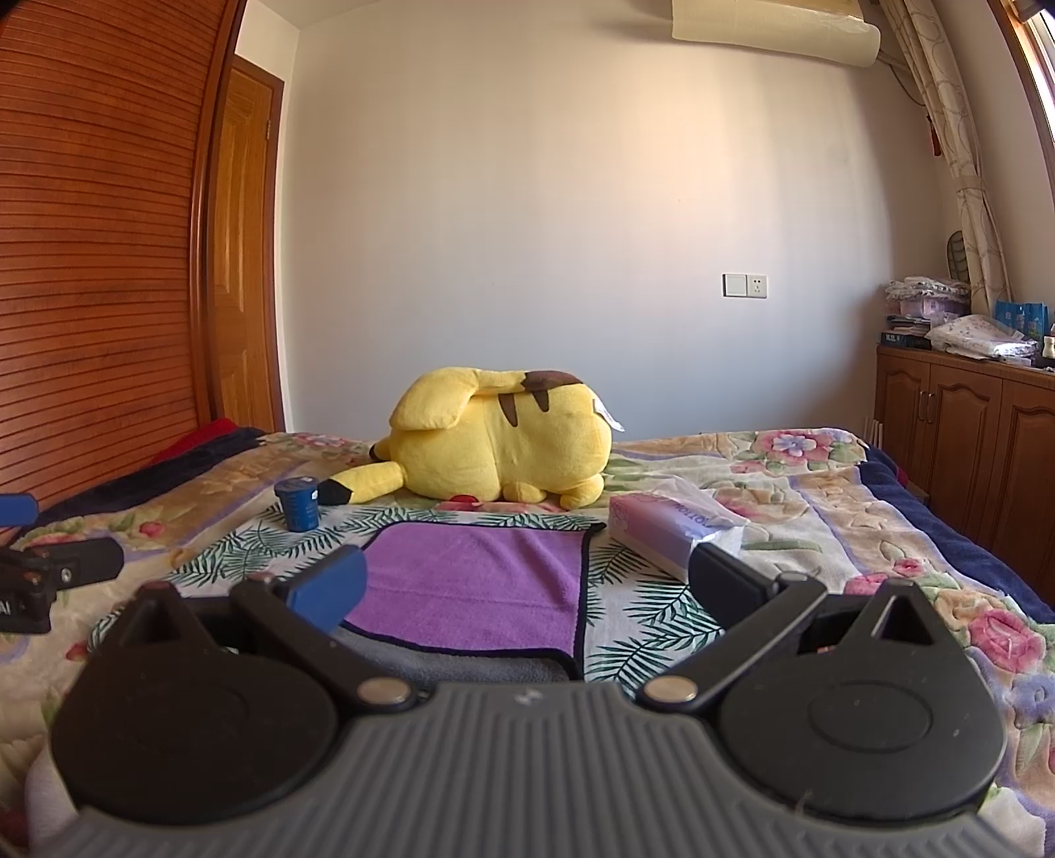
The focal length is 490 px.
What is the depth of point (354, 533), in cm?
63.6
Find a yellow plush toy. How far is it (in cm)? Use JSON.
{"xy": [488, 436], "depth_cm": 81.2}
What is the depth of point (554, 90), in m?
1.575
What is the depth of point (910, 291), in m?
1.289
